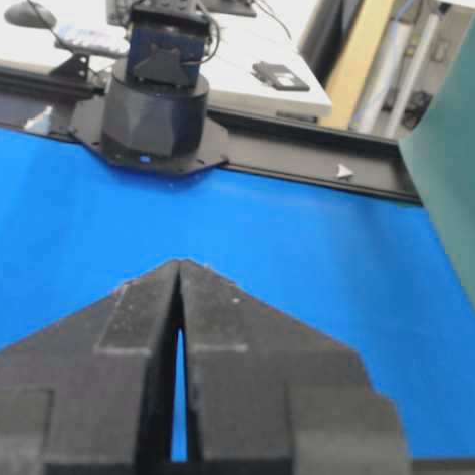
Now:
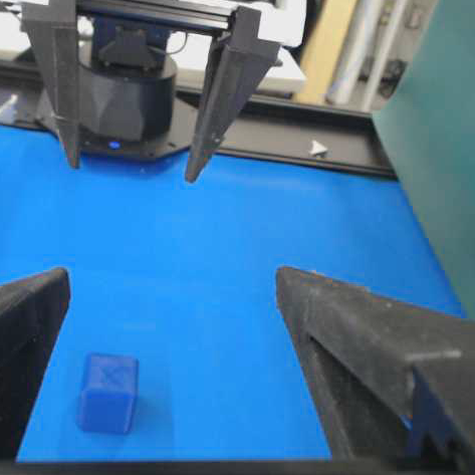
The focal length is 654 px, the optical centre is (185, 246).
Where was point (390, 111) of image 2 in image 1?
[415, 139]
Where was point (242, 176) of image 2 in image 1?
[268, 195]
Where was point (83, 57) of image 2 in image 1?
[118, 73]
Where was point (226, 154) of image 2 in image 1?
[252, 172]
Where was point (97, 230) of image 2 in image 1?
[125, 240]
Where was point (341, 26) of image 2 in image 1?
[367, 57]
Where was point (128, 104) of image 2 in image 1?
[159, 120]
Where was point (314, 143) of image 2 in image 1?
[340, 166]
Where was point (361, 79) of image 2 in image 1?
[384, 110]
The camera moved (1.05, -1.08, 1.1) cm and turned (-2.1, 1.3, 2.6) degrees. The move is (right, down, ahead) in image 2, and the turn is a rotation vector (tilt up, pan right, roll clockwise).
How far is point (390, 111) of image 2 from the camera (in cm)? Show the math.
In image 1: (415, 139)
Lens distortion: small
With the camera's turn undone = (415, 139) rotated by (2.1, -1.3, -2.6) degrees = (394, 105)
Parallax in y = 105 - 111 = -6 px, too small to triangulate
Estimated depth ~ 90.5 cm
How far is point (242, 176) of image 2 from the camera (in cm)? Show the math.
In image 1: (268, 195)
Lens distortion: small
With the camera's turn undone = (268, 195) rotated by (2.1, -1.3, -2.6) degrees = (250, 168)
Parallax in x = 250 - 242 = 8 px, too small to triangulate
Estimated depth ~ 75.5 cm
